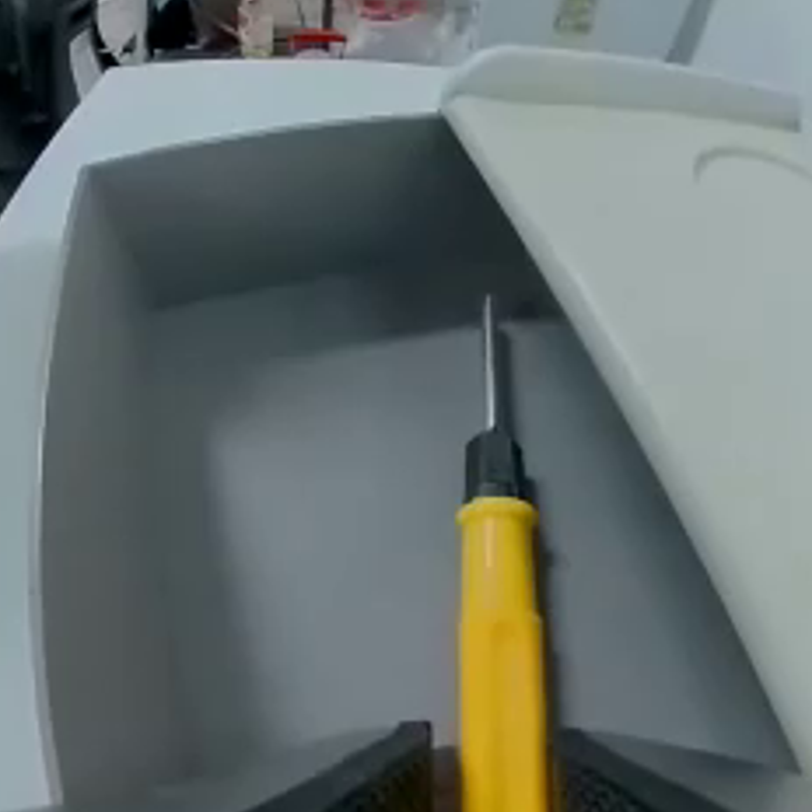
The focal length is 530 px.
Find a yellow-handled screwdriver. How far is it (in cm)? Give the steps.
Position in the image: (502, 635)
Edge pixels: (460, 622), (544, 619)
Size in pixels = sqrt((544 - 460)^2 + (622 - 619)^2) = 84 px
True size: about 2.0 cm
Distance from the camera = focal length * true size / size in pixels = 530 * 2.0 / 84 = 12.6 cm
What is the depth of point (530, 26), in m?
0.593
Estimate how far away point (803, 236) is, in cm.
12.7
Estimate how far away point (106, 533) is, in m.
0.095
